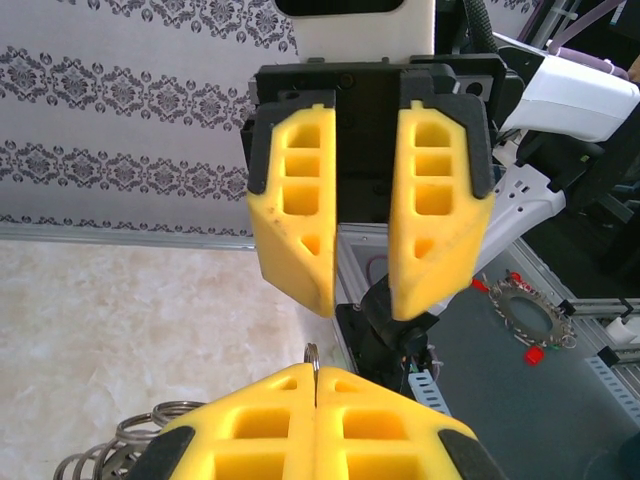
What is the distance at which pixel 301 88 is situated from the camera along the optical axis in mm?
144

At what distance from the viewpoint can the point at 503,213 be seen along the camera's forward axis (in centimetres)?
42.4

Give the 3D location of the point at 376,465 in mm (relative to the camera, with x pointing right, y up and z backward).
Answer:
(10, -34, -60)

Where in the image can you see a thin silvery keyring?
[312, 356]

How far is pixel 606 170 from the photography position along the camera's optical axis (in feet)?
1.251

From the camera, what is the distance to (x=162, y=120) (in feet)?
1.929

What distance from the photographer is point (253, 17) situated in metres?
0.524

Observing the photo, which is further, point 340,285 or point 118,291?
point 340,285

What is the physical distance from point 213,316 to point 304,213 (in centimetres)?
47.0

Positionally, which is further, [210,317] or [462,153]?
[210,317]

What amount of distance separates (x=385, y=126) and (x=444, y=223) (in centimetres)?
6.1

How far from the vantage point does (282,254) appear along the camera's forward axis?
111mm

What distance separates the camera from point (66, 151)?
1.918ft

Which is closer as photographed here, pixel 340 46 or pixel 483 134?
pixel 483 134

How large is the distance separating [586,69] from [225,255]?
52.4 centimetres

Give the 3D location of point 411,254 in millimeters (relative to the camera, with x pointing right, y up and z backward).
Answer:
(25, -3, -102)

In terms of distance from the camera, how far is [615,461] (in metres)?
0.553

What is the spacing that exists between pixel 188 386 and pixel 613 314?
85.3 centimetres
